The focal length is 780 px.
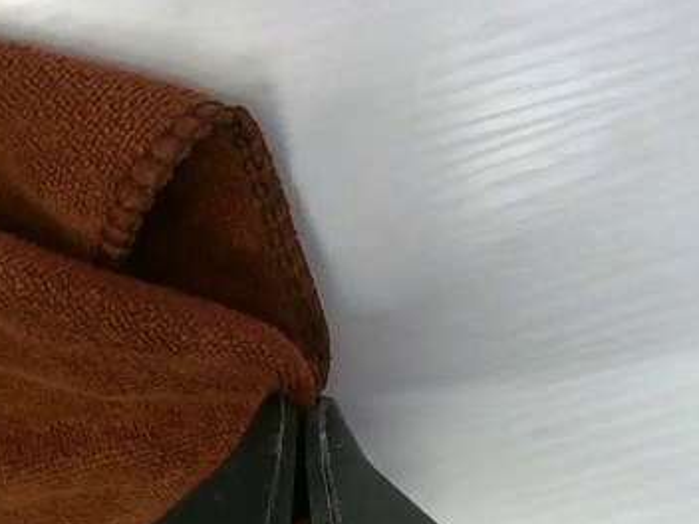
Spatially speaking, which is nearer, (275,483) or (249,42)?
(275,483)

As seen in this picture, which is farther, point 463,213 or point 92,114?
point 463,213

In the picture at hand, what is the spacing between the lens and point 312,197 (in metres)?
0.137

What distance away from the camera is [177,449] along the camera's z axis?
13.6 cm

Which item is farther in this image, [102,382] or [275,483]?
[102,382]

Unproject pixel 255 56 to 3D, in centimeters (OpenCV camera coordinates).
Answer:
(-1.5, -3.3, 12.7)

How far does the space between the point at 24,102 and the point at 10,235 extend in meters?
0.022

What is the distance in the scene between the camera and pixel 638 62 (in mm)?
127

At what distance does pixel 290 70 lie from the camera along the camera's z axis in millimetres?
128

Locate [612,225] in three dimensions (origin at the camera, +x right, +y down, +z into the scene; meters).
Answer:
(0.046, -0.006, 0.139)

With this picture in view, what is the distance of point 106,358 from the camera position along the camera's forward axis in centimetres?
12.5

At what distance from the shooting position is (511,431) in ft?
0.517

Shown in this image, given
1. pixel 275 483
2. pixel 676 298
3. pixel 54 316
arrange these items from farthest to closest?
pixel 676 298 → pixel 54 316 → pixel 275 483

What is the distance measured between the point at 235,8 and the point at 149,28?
14 millimetres

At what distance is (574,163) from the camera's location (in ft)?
0.440

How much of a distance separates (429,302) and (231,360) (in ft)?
0.130

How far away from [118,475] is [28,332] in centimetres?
3.3

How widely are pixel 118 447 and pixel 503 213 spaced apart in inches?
3.14

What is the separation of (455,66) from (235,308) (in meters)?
0.054

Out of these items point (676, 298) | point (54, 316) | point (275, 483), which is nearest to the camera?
point (275, 483)

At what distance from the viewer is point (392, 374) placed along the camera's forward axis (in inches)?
6.00

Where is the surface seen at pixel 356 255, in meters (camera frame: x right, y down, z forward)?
(0.001, -0.001, 0.142)

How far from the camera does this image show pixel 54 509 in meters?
0.142
